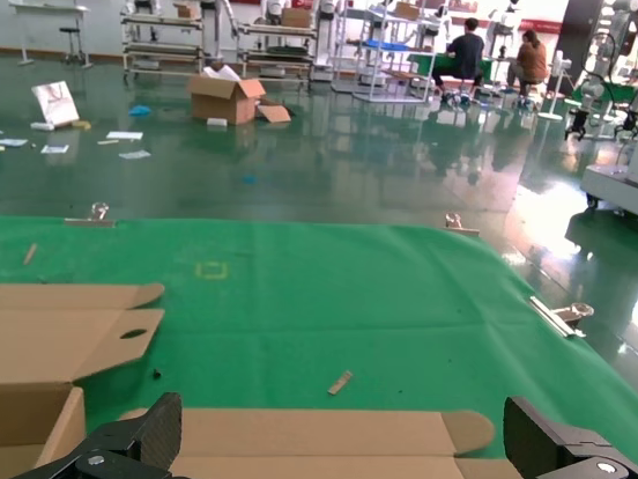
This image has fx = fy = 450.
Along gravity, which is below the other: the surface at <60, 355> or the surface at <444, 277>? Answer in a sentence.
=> It's the surface at <444, 277>.
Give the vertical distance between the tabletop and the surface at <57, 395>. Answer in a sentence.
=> Its height is 4.2 cm.
